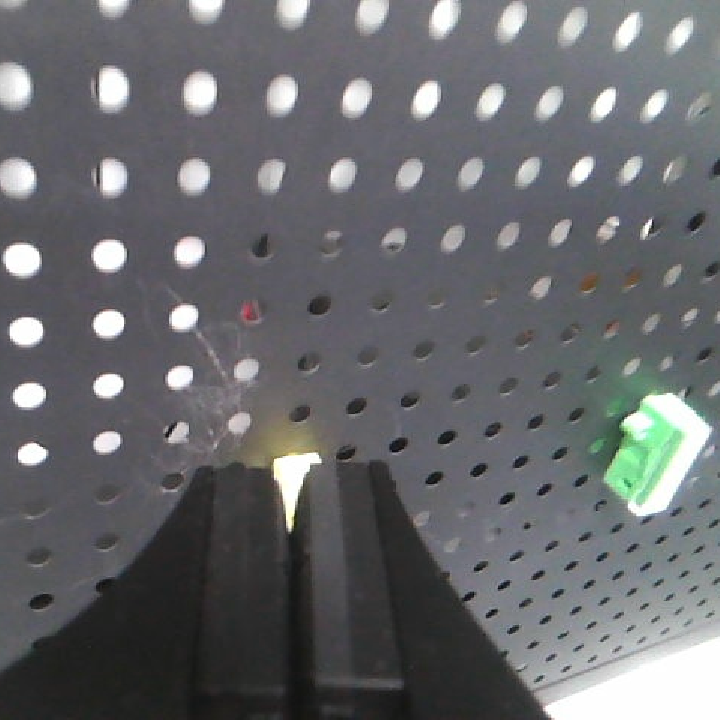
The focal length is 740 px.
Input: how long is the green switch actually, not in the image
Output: Tip to tip, the green switch measures about 3.9 centimeters.
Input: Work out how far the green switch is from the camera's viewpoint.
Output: The green switch appears at a camera distance of 23.6 centimeters.
